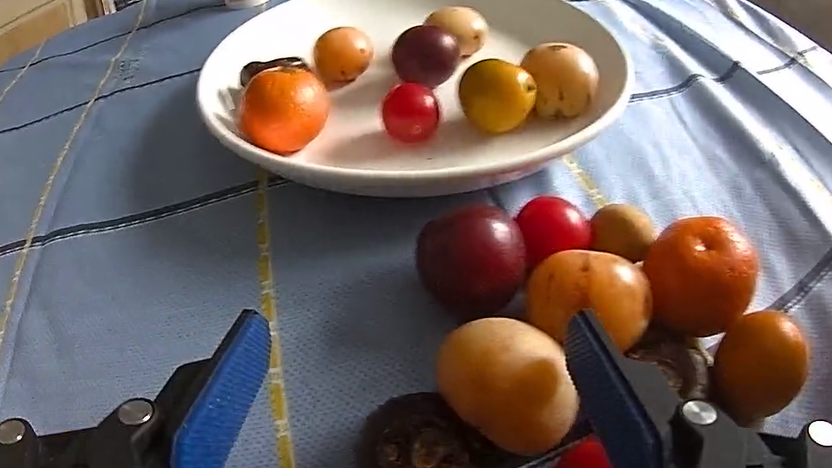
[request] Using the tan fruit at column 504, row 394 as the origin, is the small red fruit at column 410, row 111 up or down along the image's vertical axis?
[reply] up
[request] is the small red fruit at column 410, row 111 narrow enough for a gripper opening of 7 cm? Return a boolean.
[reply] true
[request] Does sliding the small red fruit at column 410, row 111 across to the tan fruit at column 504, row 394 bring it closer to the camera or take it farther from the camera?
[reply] closer
